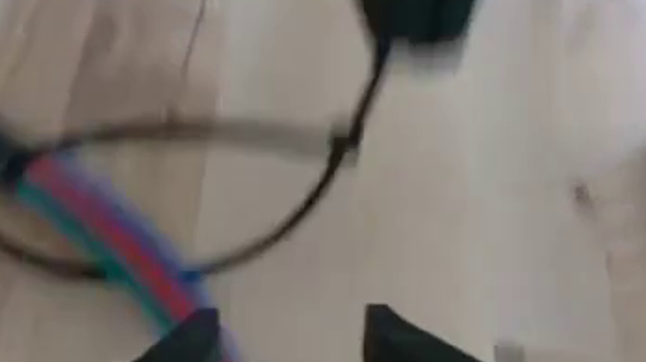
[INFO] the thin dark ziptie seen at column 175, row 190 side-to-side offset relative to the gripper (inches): left by 1.1
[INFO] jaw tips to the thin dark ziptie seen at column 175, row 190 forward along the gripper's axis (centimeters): 7.0
